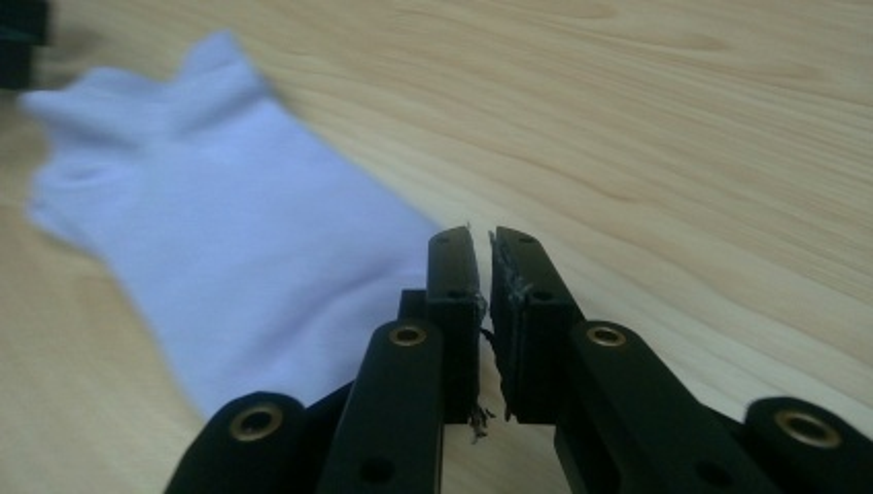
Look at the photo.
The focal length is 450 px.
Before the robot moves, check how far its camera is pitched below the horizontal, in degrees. 61
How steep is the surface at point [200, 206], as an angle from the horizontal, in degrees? 0
